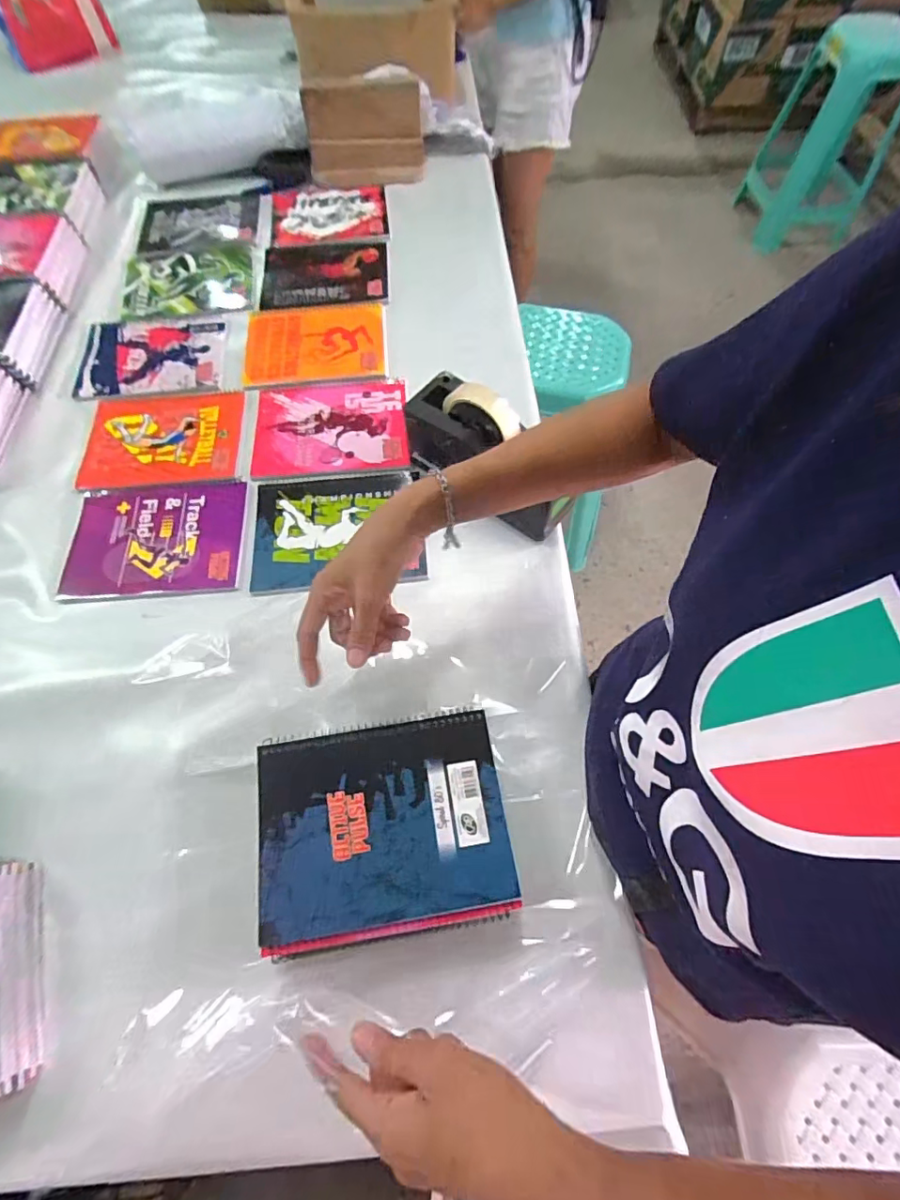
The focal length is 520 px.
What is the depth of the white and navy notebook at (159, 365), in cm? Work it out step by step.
Edge pixels: (81, 360), (224, 359)
Actual size ≈ 20.3 cm
Apparent size = √((224 − 81)² + (360 − 359)²) = 143 px
Depth = focal length × actual size ÷ apparent size = 520 × 20.3 ÷ 143 = 73.8 cm
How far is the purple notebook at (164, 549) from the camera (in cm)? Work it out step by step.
Edge pixels: (69, 549), (242, 537)
Actual size ≈ 20.4 cm
Apparent size = √((242 − 69)² + (549 − 537)²) = 173 px
Depth = focal length × actual size ÷ apparent size = 520 × 20.4 ÷ 173 = 61.3 cm
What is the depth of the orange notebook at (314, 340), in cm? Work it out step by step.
Edge pixels: (245, 351), (384, 340)
Actual size ≈ 19.9 cm
Apparent size = √((384 − 245)² + (351 − 340)²) = 139 px
Depth = focal length × actual size ÷ apparent size = 520 × 19.9 ÷ 139 = 74.4 cm
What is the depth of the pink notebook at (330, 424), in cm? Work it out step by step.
Edge pixels: (253, 436), (406, 425)
Actual size ≈ 19.9 cm
Apparent size = √((406 − 253)² + (436 − 425)²) = 153 px
Depth = focal length × actual size ÷ apparent size = 520 × 19.9 ÷ 153 = 67.6 cm
